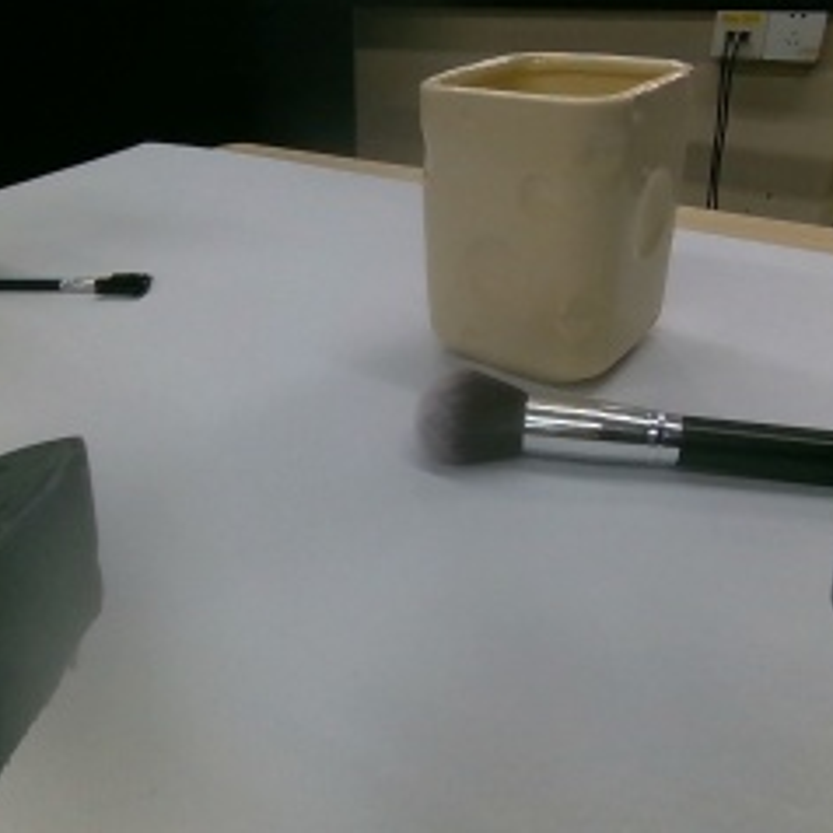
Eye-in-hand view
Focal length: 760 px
To grasp the cup, what opening width is needed?
[A] 5cm [B] 1cm [C] 9cm [D] 2cm
[C]
Camera distance of the thick black makeup brush at pixel (484,421)?
[A] 250cm [B] 54cm [C] 116cm [D] 25cm
[D]
